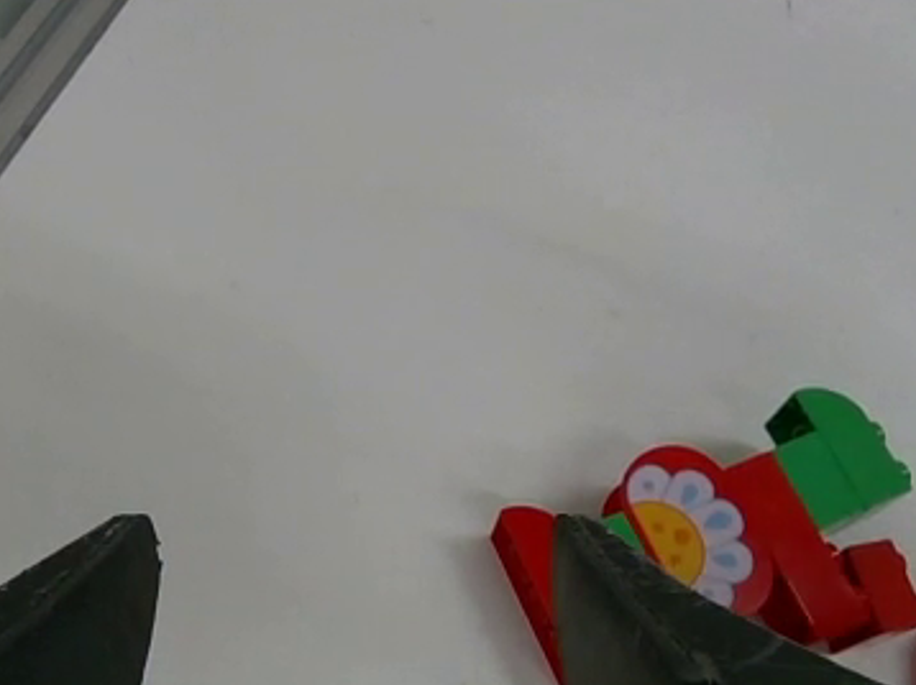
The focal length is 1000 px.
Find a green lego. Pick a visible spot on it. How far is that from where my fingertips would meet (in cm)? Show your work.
Where the fingertips would meet: pixel (346, 534), depth ≈ 14.9 cm
Green lego: pixel (843, 469), depth ≈ 33.9 cm
Forward = object depth − fingertip depth = 33.9 − 14.9 = 19.0 cm
Right of the fingertips ≈ 16.1 cm
Down from the fingertips ≈ -0.1 cm
Total distance = √(forward² + right² + down²) = √(19.0² + 16.1² + (-0.1)²) = 24.9 cm
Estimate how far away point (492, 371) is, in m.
0.391
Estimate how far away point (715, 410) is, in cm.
40.1
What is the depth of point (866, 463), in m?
0.340
